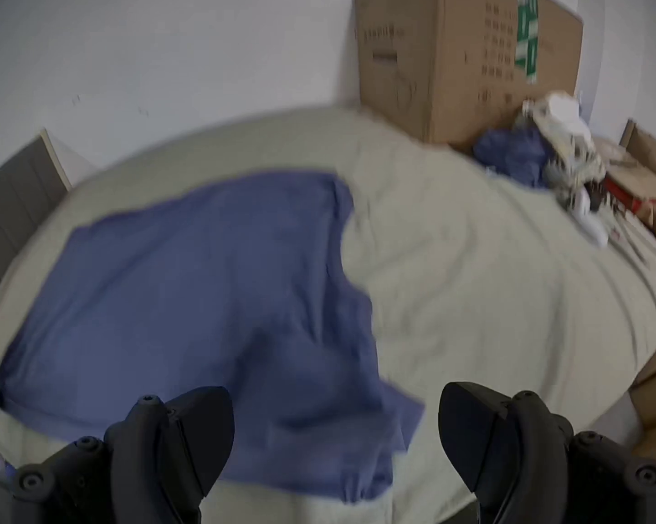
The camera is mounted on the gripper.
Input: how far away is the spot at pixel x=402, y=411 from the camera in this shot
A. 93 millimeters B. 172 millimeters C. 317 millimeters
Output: B
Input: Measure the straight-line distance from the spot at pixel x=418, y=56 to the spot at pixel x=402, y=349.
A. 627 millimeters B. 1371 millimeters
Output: A
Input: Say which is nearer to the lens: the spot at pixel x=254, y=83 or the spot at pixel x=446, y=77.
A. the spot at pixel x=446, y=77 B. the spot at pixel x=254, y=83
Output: A
